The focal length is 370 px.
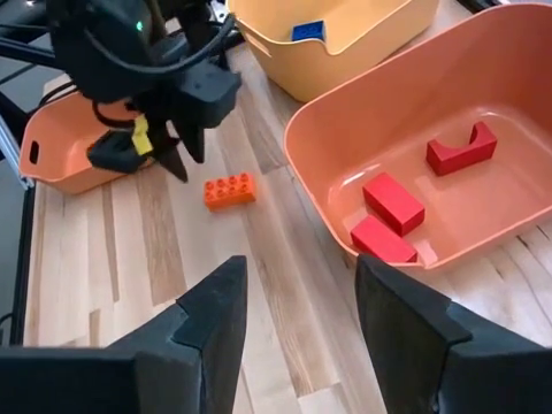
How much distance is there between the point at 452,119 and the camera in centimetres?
44.0

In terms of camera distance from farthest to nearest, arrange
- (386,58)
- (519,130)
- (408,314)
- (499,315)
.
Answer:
(386,58)
(519,130)
(499,315)
(408,314)

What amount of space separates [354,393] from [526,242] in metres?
0.217

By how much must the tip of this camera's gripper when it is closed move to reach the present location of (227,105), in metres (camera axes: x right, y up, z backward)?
(-0.051, 0.112, -0.228)

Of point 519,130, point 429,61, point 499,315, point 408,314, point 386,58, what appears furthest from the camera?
point 386,58

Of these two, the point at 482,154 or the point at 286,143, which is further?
the point at 482,154

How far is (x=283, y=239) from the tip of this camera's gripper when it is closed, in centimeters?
32.4

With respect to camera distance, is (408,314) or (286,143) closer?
(408,314)

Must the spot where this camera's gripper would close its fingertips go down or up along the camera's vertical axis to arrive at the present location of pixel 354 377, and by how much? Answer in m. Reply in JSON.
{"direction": "down", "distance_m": 0.137}

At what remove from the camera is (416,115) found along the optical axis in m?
0.424

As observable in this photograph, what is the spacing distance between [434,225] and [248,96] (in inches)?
13.17

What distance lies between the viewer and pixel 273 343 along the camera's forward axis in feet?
1.231

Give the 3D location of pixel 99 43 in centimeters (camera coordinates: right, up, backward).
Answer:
(-11.6, 10.8, -23.9)

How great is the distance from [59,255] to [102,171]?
0.135m

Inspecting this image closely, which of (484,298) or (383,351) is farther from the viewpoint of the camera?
(484,298)

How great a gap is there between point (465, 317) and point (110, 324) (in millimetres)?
452

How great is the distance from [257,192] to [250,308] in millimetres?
149

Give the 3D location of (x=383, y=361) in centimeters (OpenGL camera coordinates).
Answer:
(2.5, -3.7, -8.8)

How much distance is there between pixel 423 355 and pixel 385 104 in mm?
364

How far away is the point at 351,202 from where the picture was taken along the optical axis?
0.426 metres

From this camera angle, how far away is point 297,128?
1.185 feet

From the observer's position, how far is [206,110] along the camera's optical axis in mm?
328

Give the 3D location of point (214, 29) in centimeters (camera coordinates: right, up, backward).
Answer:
(-10.4, 30.0, -62.3)

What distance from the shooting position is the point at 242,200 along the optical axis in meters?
0.469

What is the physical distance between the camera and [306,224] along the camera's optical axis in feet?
1.423

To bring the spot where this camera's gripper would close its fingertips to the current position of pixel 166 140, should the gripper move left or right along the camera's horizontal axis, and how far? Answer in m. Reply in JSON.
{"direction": "left", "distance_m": 0.113}

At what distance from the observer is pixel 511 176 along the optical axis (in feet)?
1.292
